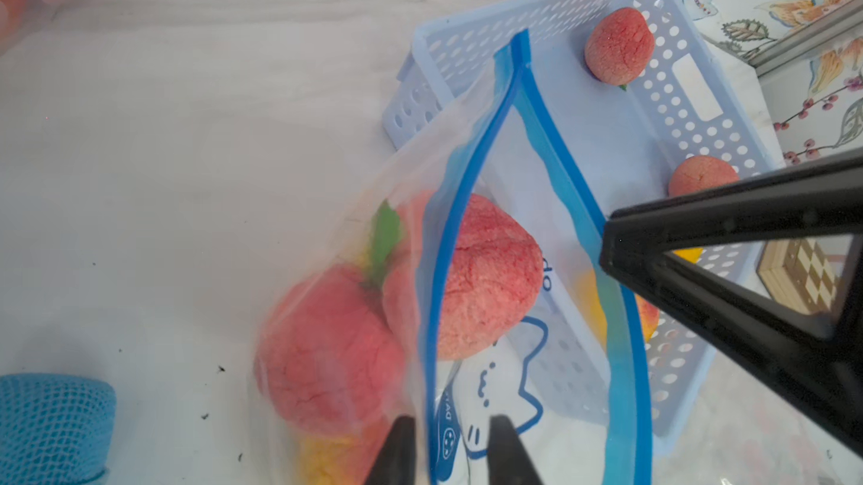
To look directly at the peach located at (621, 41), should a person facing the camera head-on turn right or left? Left.
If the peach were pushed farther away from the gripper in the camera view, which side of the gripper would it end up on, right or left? Right.
